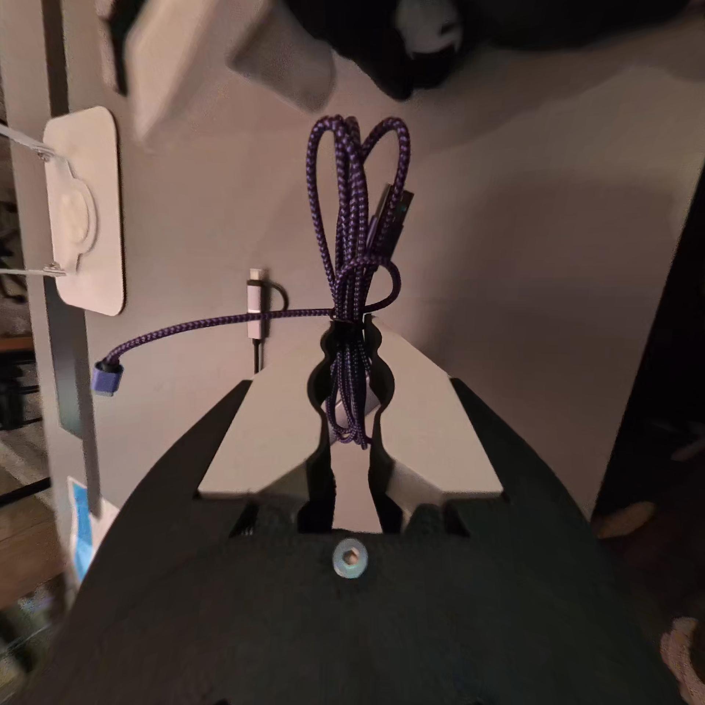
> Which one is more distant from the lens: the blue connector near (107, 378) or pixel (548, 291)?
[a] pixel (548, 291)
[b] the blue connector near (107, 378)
[a]
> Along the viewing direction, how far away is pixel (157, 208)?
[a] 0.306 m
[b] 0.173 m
[a]
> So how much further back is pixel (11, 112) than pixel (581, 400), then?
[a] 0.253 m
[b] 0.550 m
[a]
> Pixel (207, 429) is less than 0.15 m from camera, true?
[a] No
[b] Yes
[b]
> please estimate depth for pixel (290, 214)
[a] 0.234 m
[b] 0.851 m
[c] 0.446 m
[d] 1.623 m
[a]
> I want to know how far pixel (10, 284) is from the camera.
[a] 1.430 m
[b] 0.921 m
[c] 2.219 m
[c]
